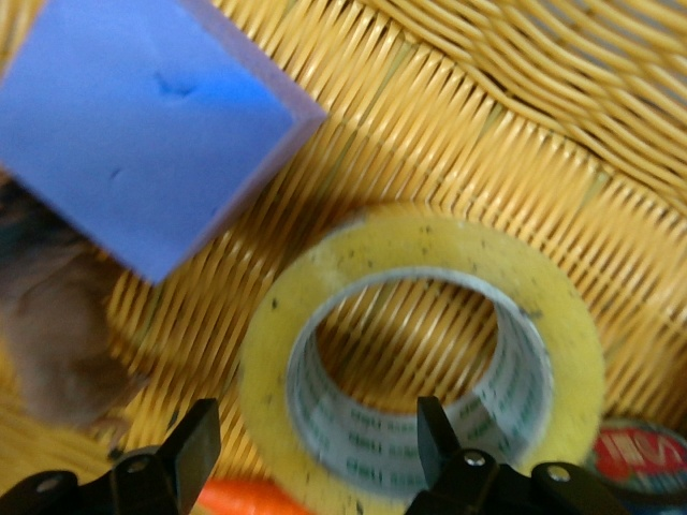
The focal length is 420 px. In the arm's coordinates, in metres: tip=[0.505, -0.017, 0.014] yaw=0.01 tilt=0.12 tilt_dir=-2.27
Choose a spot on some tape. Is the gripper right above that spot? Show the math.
Tape: at (269, 355)
Going straight down, the gripper lands at: (318, 410)
Gap right in the picture ≈ -0.011 m
Gap up in the picture ≈ 0.036 m
Picture right, in the arm's axes = (cos(yaw), sin(yaw)) = (cos(0.01), sin(0.01)) = (1.000, 0.010)
Picture up, in the arm's axes = (-sin(yaw), cos(yaw)) = (-0.010, 1.000)
Move = gap right × picture right + gap up × picture up = -0.011 × (1.000, 0.010) + 0.036 × (-0.010, 1.000) = (-0.011, 0.036) m
Goal = tip + move = (0.505, -0.017) + (-0.011, 0.036) = (0.494, 0.019) m
Distance to move = √((-0.011)² + 0.036²) = 0.038 m
Lined up (within 0.02 m)? 0.038 ≥ 0.02, so no
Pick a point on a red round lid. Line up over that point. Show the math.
Red round lid: at (644, 462)
Going straight down, the gripper lands at: (318, 410)
Gap right in the picture ≈ 0.120 m
Gap up in the picture ≈ -0.012 m
Picture right, in the arm's axes = (cos(yaw), sin(yaw)) = (cos(0.01), sin(0.01)) = (1.000, 0.010)
Picture up, in the arm's axes = (-sin(yaw), cos(yaw)) = (-0.010, 1.000)
Move = gap right × picture right + gap up × picture up = 0.120 × (1.000, 0.010) + (-0.012) × (-0.010, 1.000) = (0.120, -0.011) m
Goal = tip + move = (0.505, -0.017) + (0.120, -0.011) = (0.625, -0.028) m
Distance to move = √(0.120² + (-0.011)²) = 0.121 m
Lined up already (within 0.02 m)? 0.121 ≥ 0.02, so no
